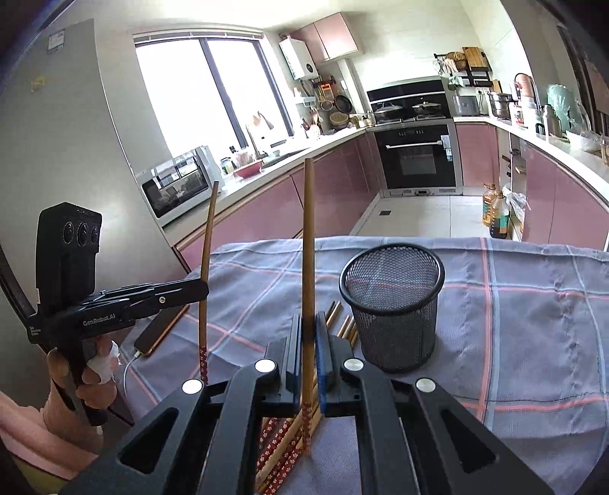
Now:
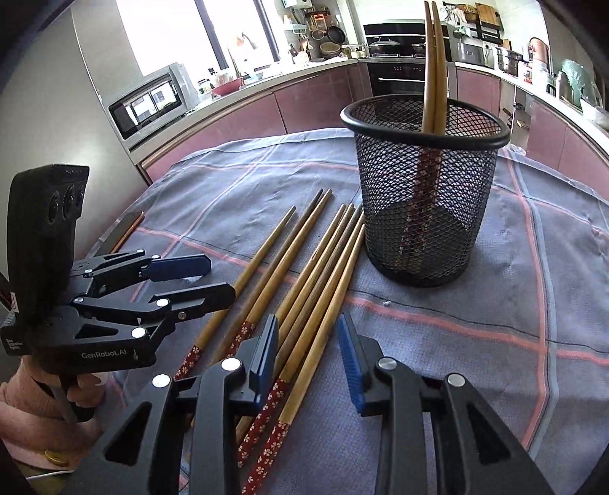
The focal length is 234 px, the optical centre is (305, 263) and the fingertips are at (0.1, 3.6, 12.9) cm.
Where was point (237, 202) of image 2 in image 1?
[272, 307]
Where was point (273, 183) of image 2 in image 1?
[297, 293]
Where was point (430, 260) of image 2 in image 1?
[399, 359]
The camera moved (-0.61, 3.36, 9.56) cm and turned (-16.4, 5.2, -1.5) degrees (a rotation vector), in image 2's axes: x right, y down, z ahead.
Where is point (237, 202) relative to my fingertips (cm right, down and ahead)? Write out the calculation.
Match in image 1: (272, 307)
Lens distortion: too large to triangulate
Depth ≈ 24.8 cm
Right of the camera ≈ -7.6 cm
Down from the camera ≈ -6.9 cm
From the fingertips = (right, down, depth) - fingertips = (-7.6, -6.9, 24.8) - (0.1, 3.6, 12.9) = (-7.7, -10.5, 11.9) cm
Is that point where the fingertips would close? no
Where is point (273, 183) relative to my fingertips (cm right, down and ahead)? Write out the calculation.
Match in image 1: (297, 293)
Lens distortion: too large to triangulate
Depth ≈ 25.2 cm
Right of the camera ≈ -3.7 cm
Down from the camera ≈ -9.0 cm
From the fingertips = (right, down, depth) - fingertips = (-3.7, -9.0, 25.2) - (0.1, 3.6, 12.9) = (-3.8, -12.6, 12.3) cm
Is that point where the fingertips would close? no
